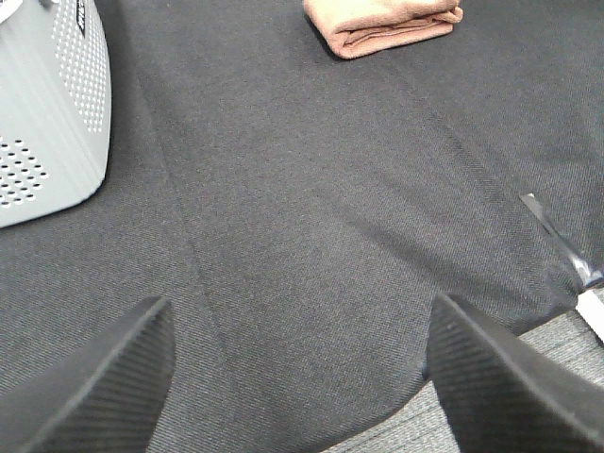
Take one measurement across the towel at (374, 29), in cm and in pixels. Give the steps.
Actual size ≈ 16.8 cm
Endpoints: (317, 29), (452, 29)
Apparent size = 452 − 317 = 135 px
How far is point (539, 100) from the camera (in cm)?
50.0
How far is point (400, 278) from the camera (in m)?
0.381
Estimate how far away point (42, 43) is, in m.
0.336
